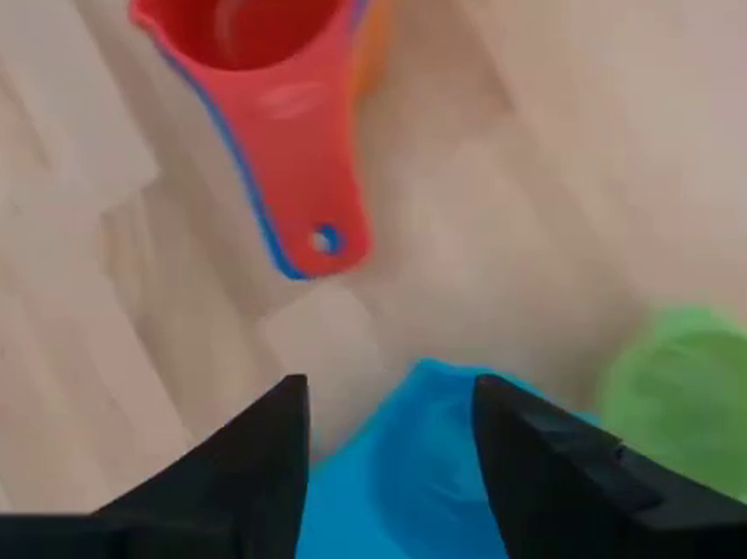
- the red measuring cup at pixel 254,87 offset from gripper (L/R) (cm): 3.7 left
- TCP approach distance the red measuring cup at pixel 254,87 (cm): 8.3
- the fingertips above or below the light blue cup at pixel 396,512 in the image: above
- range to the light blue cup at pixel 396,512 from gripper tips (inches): 3.2
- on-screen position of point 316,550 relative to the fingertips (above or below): below
